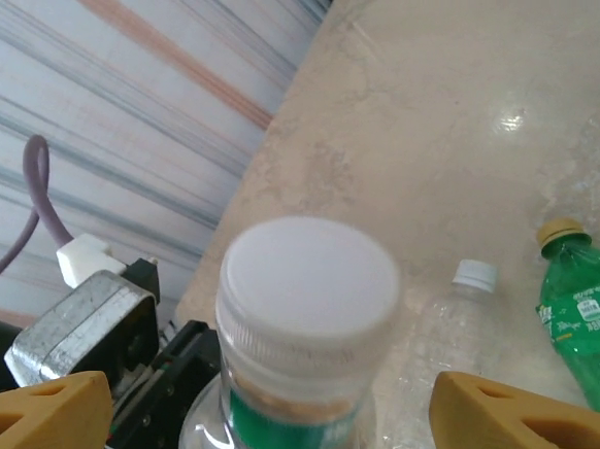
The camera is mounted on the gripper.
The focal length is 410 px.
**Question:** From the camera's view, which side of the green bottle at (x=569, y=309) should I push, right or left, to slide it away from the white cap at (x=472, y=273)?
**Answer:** left

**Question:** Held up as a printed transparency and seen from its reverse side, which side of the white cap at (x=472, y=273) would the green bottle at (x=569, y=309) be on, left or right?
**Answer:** left

